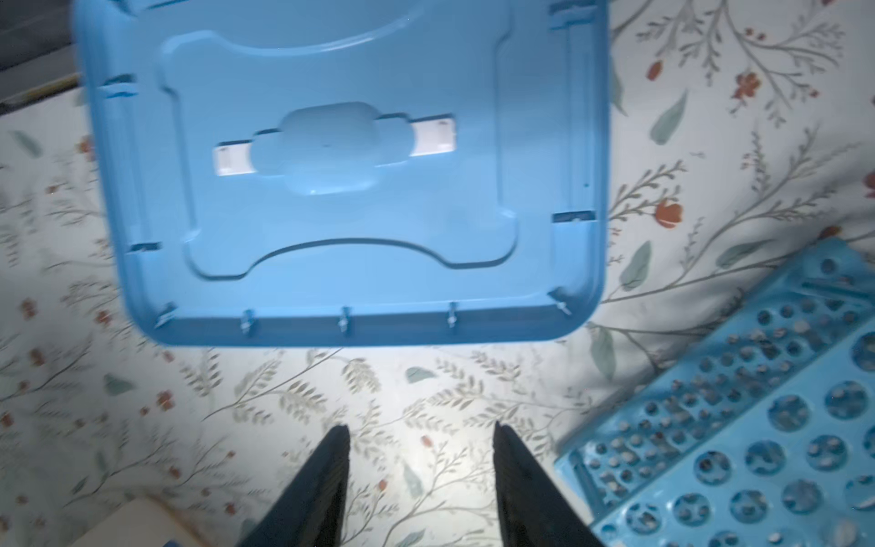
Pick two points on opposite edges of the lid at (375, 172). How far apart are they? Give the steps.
Physical size ≈ 34.0 cm
Edge pixels: (101, 172), (607, 172)
Size in the image = 607 − 101 = 506 px
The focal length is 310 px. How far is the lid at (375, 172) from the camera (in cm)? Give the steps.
Depth = focal length × physical size / size in the image = 310 × 34.0 / 506 = 20.8 cm
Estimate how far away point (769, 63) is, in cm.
16.9
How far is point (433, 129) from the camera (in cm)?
19.2
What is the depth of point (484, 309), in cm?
20.3
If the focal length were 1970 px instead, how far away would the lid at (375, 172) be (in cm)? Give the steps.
Depth = focal length × physical size / size in the image = 1970 × 34.0 / 506 = 132.4 cm
